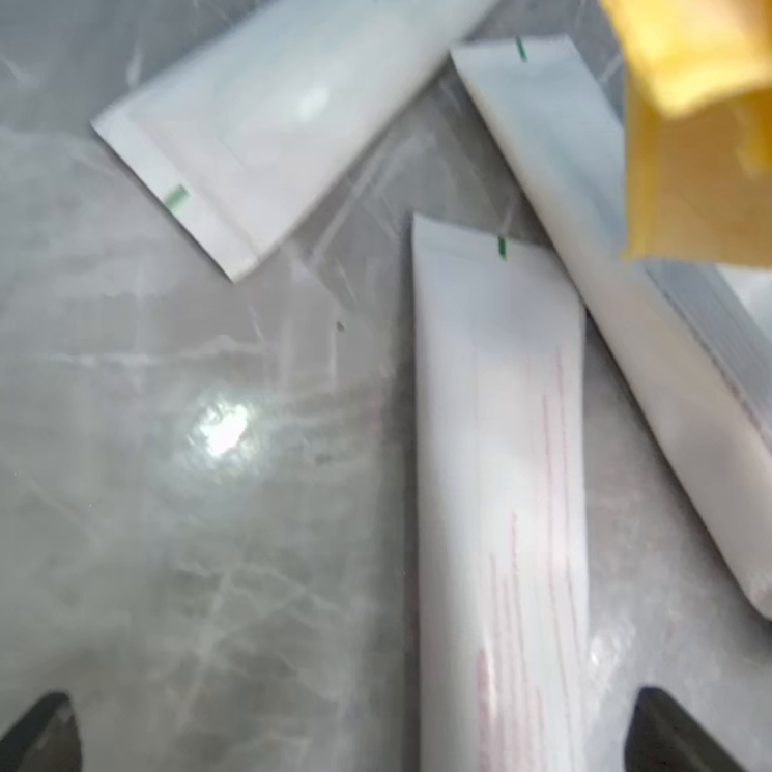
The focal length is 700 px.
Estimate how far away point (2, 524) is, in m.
0.14
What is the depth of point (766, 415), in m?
0.16
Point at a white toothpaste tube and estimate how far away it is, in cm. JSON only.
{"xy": [499, 325], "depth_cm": 16.9}
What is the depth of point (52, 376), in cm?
15.2
